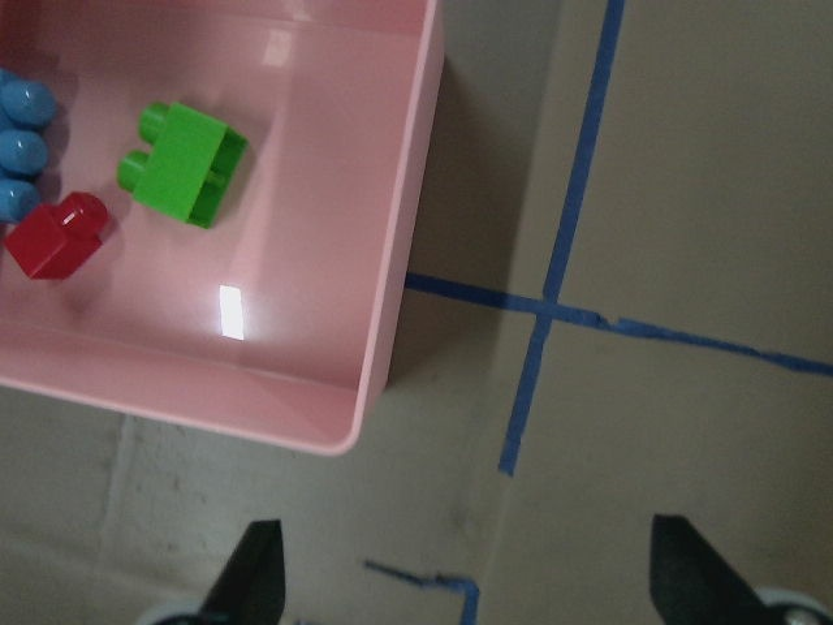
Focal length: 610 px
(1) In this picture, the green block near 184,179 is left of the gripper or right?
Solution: left
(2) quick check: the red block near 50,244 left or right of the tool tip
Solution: left
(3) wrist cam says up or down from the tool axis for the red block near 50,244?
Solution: up
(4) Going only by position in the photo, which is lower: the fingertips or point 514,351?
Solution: the fingertips
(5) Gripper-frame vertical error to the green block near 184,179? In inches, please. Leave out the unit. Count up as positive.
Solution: 4.5
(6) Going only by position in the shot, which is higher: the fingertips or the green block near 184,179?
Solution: the green block near 184,179
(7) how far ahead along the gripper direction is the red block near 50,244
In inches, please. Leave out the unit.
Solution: 8.7
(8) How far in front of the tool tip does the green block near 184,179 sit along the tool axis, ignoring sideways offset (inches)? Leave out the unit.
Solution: 8.1
